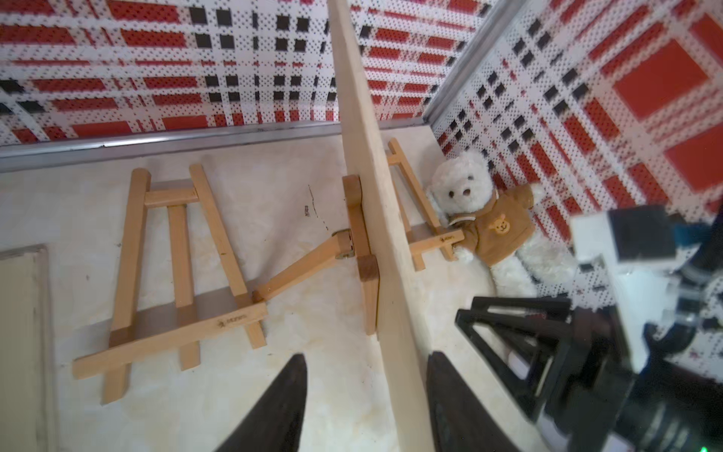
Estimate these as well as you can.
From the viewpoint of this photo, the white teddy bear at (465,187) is 49.1 cm away.
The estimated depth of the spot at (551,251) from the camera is 48.8 cm.
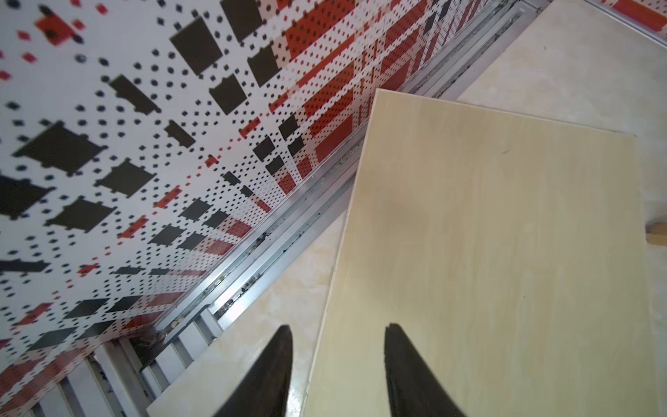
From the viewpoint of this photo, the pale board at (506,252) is 24.0 cm away.
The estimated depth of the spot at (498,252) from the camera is 24.1 cm.
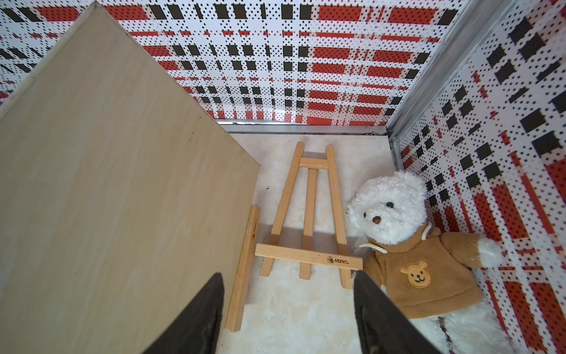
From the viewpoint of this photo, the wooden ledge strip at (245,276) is 34.3 cm away.
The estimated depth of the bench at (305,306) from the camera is 36.8 cm.
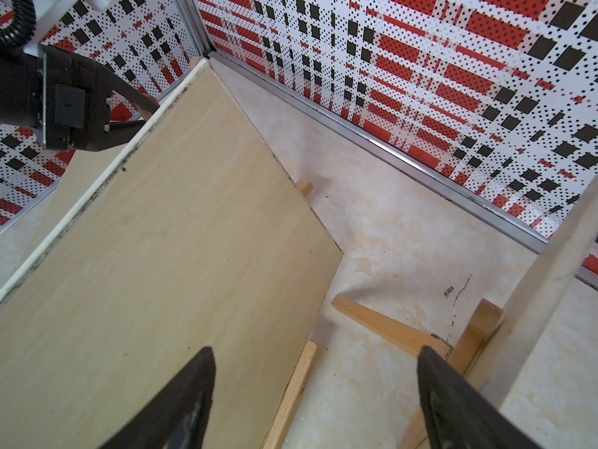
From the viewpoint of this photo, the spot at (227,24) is 60.6 cm away.
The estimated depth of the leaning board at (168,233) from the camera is 18.0 cm.
